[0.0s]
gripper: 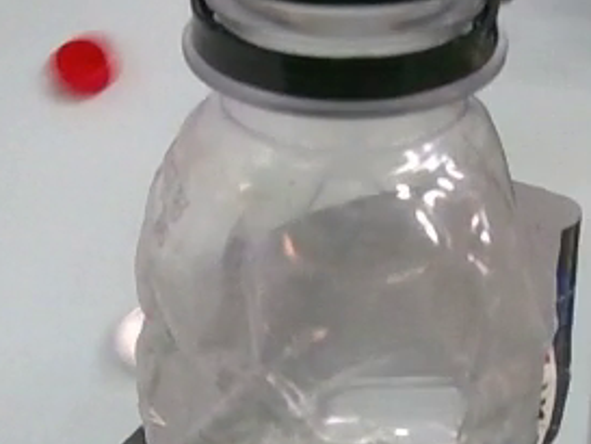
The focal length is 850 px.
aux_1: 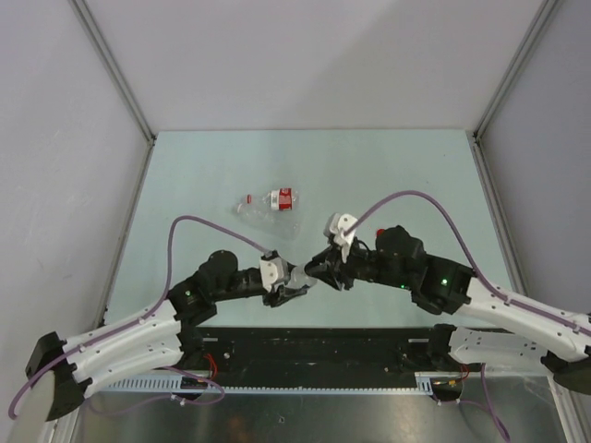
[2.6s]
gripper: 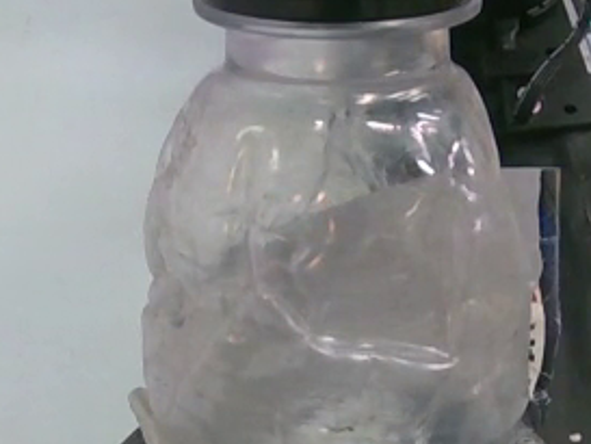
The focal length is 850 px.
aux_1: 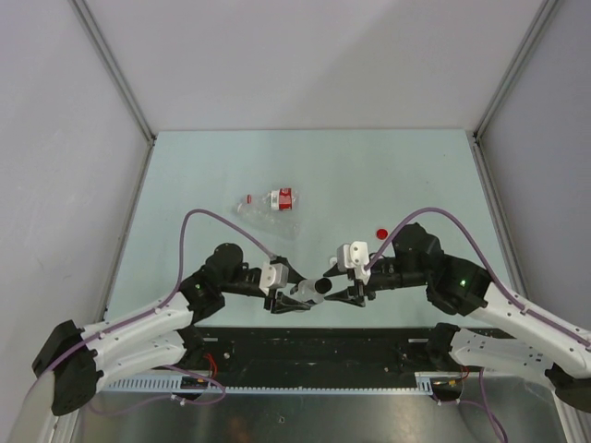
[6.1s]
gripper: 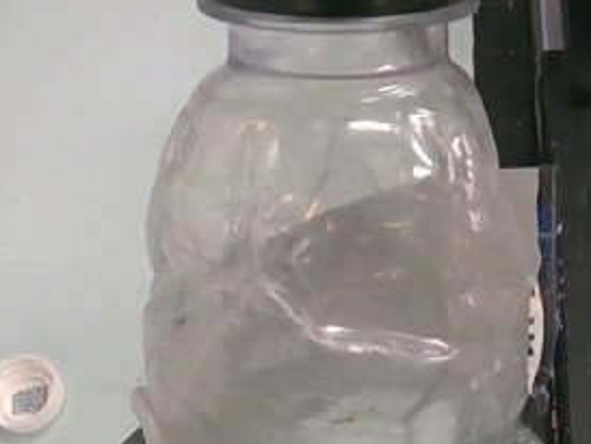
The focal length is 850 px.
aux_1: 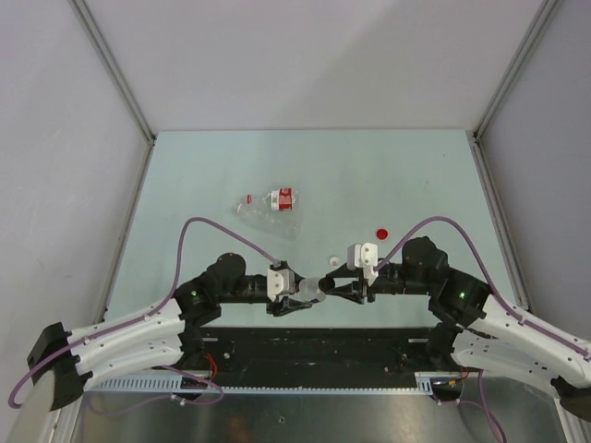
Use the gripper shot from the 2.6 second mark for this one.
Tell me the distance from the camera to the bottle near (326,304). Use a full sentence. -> From the lens, the bottle near (326,304) is about 3.7 inches away.
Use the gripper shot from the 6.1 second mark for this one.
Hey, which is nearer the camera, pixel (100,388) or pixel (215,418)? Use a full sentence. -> Comparing how far pixel (100,388) and pixel (215,418) are from the camera, the nearer is pixel (215,418).
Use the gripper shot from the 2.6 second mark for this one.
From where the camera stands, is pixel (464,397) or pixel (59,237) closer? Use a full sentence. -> When pixel (464,397) and pixel (59,237) are compared by distance to the camera, the closer is pixel (464,397).
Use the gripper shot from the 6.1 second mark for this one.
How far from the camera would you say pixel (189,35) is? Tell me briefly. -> In camera coordinates, pixel (189,35) has a depth of 17.6 inches.
